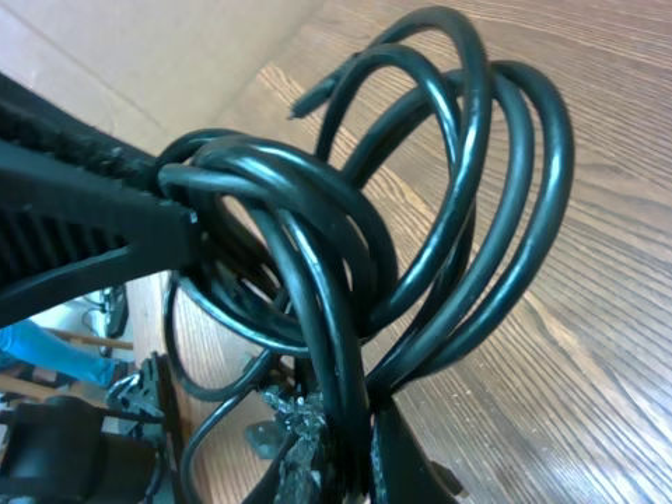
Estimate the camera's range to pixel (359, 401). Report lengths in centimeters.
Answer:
9.2
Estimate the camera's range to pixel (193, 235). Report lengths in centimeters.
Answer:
11.3
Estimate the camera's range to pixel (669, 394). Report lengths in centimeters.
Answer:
25.8
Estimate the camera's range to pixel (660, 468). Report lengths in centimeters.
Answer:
24.7
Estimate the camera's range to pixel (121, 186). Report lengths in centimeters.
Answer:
10.7
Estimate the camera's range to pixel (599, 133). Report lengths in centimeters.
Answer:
36.3
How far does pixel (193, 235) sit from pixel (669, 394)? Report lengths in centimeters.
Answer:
29.0
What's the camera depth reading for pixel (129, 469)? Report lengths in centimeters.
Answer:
43.2
